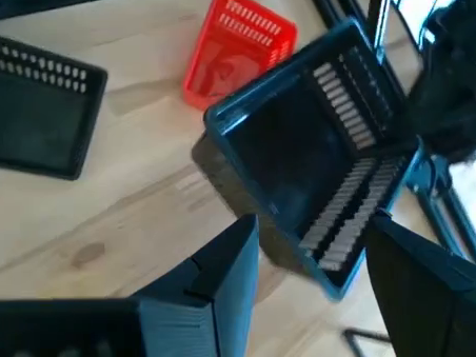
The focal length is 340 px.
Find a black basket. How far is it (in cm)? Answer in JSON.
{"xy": [21, 94], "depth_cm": 33.4}
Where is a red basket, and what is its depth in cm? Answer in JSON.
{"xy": [249, 36], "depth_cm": 46.1}
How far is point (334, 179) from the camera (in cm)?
28.1
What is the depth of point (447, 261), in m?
0.072
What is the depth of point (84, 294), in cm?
33.2
